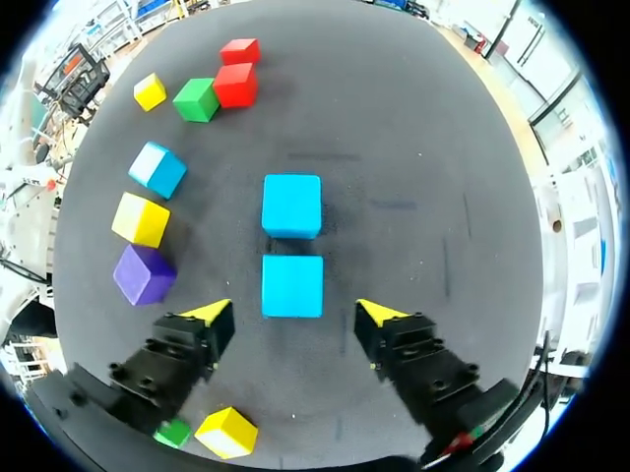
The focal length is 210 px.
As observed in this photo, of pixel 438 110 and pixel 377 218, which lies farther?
pixel 438 110

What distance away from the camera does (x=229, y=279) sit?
12.7 centimetres

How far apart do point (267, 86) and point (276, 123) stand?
54mm

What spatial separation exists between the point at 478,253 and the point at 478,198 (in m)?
0.052

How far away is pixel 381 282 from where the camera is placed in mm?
126

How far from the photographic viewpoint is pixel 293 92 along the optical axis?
16.0cm

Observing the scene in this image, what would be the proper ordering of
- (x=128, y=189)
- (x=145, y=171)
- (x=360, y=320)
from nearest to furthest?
(x=360, y=320) < (x=145, y=171) < (x=128, y=189)

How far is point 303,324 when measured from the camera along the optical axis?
0.121 meters

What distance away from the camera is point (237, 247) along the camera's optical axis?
0.431 ft

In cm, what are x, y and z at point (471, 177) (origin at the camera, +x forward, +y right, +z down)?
(14.3, 15.9, -4.9)

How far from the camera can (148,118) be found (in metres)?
0.160

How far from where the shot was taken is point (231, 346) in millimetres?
117

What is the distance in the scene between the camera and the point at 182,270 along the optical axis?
5.03 inches

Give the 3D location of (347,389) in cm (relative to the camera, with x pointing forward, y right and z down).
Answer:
(11.0, 3.2, 11.2)

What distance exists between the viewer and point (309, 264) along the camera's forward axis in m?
0.100

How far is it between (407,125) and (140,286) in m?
0.239

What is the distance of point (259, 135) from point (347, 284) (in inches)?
5.03

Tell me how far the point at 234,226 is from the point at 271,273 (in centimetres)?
5.2

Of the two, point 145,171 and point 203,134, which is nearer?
point 145,171

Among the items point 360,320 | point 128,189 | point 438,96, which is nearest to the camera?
point 360,320

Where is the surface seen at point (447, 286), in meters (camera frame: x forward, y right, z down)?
(0.124, 0.109, 0.043)

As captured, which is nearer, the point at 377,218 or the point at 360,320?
the point at 360,320

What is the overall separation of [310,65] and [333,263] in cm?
20.0
